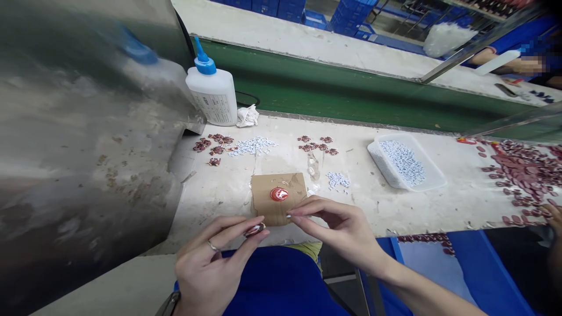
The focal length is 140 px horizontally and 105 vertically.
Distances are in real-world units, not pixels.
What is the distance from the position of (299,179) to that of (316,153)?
110mm

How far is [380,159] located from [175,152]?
529 millimetres

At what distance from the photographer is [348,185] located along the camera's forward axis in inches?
14.09

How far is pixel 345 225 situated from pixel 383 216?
26.9 cm

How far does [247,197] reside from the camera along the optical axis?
297 millimetres

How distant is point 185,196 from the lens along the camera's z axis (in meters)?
0.276

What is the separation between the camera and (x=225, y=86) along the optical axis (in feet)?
0.746

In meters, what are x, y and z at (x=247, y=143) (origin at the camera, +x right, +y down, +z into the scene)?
(-0.078, -0.053, 0.345)

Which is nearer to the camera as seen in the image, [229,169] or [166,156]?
[166,156]

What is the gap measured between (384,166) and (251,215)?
0.391 meters

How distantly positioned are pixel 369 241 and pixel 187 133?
1.386ft

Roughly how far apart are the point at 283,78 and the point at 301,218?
0.578 metres

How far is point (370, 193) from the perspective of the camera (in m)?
0.365

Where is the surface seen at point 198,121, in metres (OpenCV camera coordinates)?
(-0.175, -0.110, 0.301)

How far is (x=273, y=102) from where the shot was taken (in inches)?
17.10

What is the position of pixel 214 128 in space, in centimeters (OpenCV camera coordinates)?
(-16.2, -10.2, 34.9)

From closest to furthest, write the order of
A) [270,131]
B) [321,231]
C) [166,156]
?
[321,231], [166,156], [270,131]

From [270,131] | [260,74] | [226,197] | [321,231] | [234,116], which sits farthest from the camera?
[260,74]

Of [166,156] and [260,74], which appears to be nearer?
[166,156]

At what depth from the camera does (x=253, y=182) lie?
31.2 cm

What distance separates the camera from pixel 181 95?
8.78 inches

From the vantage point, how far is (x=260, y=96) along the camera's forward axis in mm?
436

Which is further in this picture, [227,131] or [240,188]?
[227,131]
